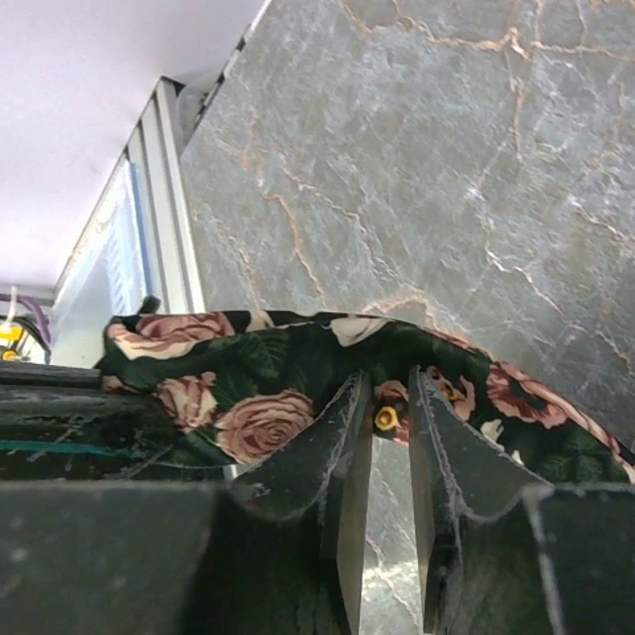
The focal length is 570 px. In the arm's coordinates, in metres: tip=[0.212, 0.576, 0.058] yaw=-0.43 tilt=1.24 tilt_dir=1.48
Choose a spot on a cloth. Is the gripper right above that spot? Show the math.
Cloth: pixel (244, 371)
Spot straight below the gripper: (389, 383)
Offset right in the image ≈ -0.004 m
Offset up in the image ≈ 0.000 m
Image right, in the arm's axes = (cos(yaw), sin(yaw)) = (cos(-0.43), sin(-0.43)) = (0.909, -0.417)
Image up, in the arm's axes = (-sin(yaw), cos(yaw)) = (0.417, 0.909)
Move = offset right × image right + offset up × image up = -0.004 × (0.909, -0.417) + 0.000 × (0.417, 0.909) = (-0.004, 0.002) m
Target = tip + move = (0.212, 0.576) + (-0.004, 0.002) = (0.208, 0.578) m
Length of the move = √((-0.004)² + 0.002²) = 0.004 m
Lined up (within 0.02 m)? 0.004 < 0.02, so yes
